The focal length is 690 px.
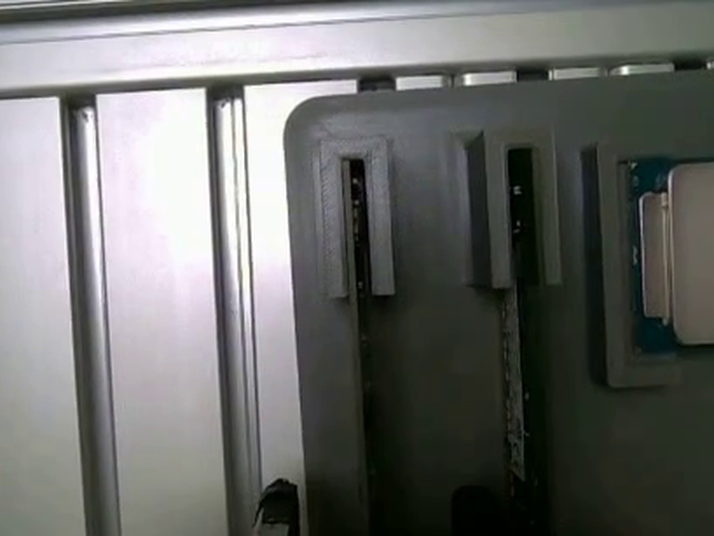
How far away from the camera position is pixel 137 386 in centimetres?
18.1

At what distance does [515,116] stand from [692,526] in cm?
11.1

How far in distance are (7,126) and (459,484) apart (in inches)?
5.95

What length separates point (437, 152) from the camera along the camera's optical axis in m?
0.171

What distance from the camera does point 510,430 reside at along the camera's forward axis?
0.170 meters

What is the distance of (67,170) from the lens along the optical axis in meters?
0.181

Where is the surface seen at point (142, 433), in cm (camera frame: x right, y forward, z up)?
(-5.8, 18.1, -4.5)

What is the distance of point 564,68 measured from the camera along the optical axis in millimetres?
183

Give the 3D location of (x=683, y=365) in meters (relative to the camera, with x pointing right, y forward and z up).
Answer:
(0.080, 0.174, -0.024)

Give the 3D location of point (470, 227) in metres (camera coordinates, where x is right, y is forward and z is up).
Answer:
(0.027, 0.170, 0.010)

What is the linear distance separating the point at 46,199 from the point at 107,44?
1.74 inches

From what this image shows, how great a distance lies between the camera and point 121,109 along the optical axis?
18.0cm

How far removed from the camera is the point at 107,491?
18.2 centimetres

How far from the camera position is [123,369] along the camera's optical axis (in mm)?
180

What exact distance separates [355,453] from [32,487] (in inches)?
3.57

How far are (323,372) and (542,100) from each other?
0.085 m

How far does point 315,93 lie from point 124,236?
0.063 m

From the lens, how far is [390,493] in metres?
0.171
